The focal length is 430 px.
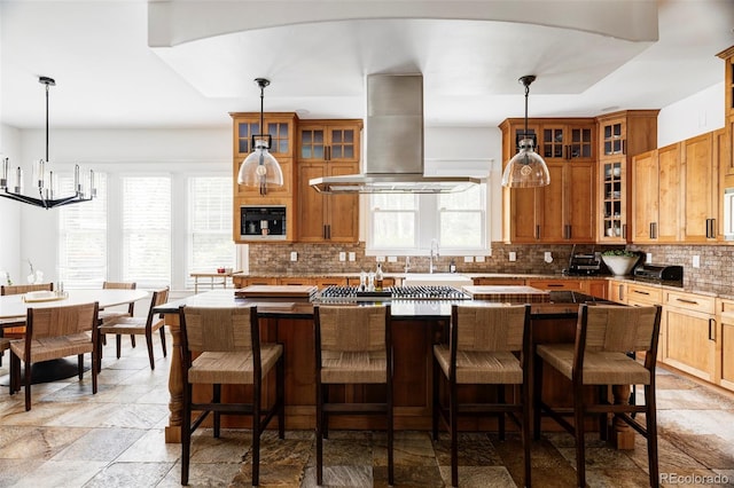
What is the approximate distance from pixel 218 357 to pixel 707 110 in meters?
5.31

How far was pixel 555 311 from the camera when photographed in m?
2.67

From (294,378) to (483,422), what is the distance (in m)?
1.35

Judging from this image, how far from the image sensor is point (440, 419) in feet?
9.78

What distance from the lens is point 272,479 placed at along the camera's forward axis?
2.43 meters

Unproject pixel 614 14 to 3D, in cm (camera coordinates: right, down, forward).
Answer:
(149, -139, 261)

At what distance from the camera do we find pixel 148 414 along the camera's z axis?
333 centimetres

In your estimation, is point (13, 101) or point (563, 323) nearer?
point (563, 323)

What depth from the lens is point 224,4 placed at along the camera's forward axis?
254 cm

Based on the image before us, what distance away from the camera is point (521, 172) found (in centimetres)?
323

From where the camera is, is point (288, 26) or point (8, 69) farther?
point (8, 69)

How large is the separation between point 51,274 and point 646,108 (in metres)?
8.22

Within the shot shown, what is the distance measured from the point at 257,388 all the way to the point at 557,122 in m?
5.10

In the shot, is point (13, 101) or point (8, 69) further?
point (13, 101)

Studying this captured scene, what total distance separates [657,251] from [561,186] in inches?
54.1

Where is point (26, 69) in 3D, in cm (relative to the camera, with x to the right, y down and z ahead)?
(-317, -163, 404)

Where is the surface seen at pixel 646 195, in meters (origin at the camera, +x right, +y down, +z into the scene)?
(3.29, -0.57, 5.11)

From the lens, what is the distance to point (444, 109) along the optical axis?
5.25 m

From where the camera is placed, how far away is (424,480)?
2.41 m

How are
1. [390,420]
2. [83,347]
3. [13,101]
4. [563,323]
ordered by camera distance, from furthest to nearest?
[13,101] → [83,347] → [563,323] → [390,420]

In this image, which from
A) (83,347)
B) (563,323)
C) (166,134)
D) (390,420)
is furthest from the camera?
(166,134)

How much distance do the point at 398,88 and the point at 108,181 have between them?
194 inches

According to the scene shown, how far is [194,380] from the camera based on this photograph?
7.95 ft
